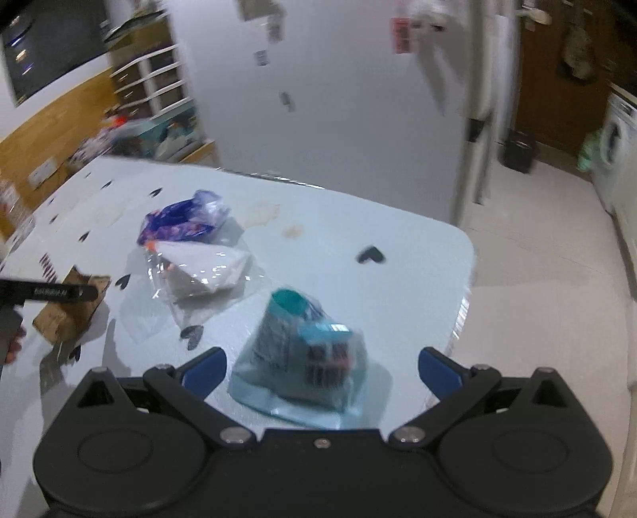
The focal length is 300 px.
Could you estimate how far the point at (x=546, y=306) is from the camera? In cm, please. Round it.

100 cm

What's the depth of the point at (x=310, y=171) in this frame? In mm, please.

1046 mm

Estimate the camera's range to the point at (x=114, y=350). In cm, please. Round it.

25 cm

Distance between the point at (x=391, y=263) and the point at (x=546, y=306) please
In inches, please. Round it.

45 in

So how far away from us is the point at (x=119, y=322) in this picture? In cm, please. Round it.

27 cm

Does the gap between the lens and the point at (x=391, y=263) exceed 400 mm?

no

